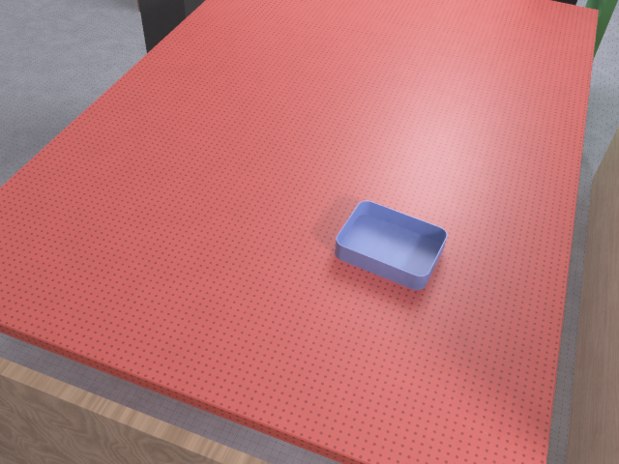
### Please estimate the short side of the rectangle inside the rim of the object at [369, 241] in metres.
0.128

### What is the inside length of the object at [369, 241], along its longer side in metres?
0.171

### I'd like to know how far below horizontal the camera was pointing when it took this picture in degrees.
46

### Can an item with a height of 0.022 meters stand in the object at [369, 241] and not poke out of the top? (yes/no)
Yes.

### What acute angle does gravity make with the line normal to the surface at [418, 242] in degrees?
0

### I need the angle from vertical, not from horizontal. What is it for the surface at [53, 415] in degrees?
0

